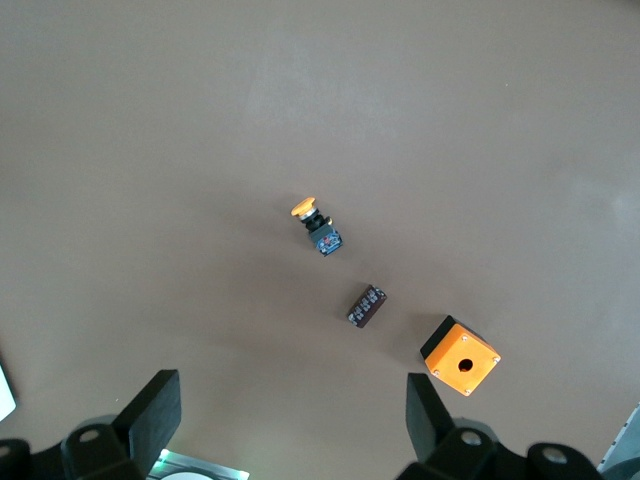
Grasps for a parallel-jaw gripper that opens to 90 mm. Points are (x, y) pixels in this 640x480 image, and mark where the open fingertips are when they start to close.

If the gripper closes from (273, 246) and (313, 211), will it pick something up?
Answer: No

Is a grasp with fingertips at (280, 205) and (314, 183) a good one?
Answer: No

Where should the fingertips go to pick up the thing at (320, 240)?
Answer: [[302, 235], [335, 212]]

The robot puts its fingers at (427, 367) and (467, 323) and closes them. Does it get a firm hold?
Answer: Yes

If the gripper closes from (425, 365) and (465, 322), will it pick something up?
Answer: Yes

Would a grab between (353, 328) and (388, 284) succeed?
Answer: Yes

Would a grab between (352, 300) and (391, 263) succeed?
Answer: No

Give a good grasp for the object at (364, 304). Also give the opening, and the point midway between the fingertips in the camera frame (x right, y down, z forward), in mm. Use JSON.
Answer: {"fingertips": [[354, 295], [379, 313]], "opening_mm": 48, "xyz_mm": [67, 95, 585]}

